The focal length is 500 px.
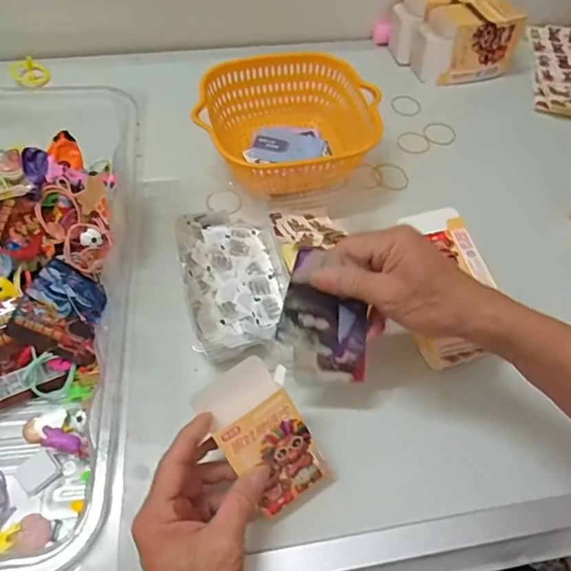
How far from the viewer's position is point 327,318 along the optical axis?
426 millimetres

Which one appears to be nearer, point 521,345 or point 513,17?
point 521,345

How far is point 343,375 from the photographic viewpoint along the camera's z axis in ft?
1.438

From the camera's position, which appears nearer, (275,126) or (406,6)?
(275,126)

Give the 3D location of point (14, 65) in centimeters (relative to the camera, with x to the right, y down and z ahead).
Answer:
(-39.6, -32.2, 73.8)

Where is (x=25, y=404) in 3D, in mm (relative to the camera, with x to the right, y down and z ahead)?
(-240, 110, 466)

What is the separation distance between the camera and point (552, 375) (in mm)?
361

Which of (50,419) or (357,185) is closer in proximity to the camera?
(50,419)

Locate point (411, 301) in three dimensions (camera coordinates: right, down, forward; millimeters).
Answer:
(93, 12, 372)

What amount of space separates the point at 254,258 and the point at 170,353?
0.466 feet

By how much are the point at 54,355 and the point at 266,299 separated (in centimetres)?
21.1

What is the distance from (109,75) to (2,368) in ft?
1.668

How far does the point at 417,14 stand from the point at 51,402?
74.1 centimetres

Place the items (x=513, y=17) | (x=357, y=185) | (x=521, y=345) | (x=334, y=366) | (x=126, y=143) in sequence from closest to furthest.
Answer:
(x=521, y=345) → (x=334, y=366) → (x=126, y=143) → (x=357, y=185) → (x=513, y=17)

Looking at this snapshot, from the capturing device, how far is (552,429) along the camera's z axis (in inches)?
18.82

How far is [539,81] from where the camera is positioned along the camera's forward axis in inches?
32.33

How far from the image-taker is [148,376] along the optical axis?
47.7 cm

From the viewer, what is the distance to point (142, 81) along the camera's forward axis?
2.543 feet

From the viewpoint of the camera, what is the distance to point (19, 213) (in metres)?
0.501

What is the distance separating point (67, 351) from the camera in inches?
18.16

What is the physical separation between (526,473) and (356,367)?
178 millimetres

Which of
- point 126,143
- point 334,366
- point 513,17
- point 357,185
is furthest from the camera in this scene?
point 513,17

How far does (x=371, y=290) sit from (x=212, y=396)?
0.149 m
